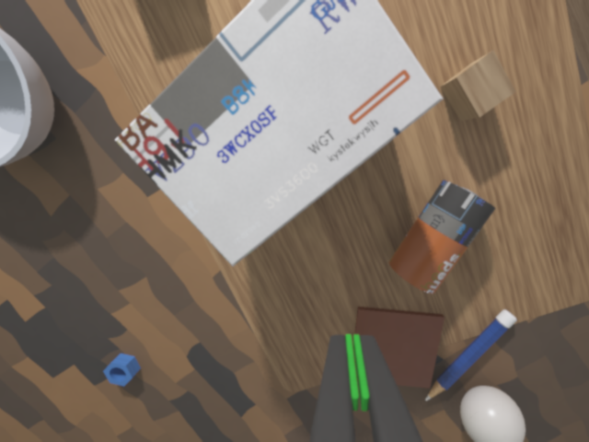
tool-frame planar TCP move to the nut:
17.2 cm to the left / 10.4 cm down
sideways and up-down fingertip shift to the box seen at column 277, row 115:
2.5 cm to the left / 7.8 cm up
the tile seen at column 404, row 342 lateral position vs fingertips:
4.7 cm to the right
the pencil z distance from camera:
20.5 cm
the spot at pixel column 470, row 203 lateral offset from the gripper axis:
6.7 cm to the right
